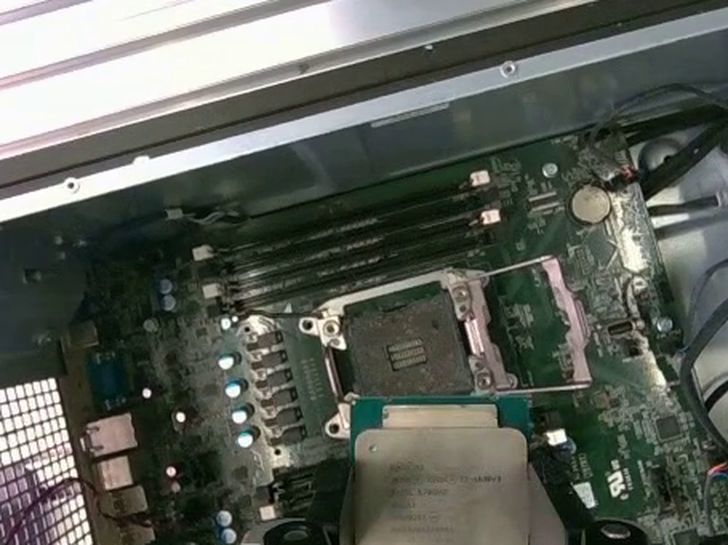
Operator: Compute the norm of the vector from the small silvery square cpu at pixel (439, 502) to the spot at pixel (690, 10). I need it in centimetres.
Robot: I'd say 16.2 cm.
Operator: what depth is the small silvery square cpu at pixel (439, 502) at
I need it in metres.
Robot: Roughly 0.157 m.
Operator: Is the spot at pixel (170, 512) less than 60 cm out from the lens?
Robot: yep
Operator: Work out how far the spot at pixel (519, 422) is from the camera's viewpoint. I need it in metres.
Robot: That's 0.166 m.
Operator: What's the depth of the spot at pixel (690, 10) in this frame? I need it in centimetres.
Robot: I'd say 18.5 cm.
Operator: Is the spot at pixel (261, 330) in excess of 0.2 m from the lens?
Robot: yep
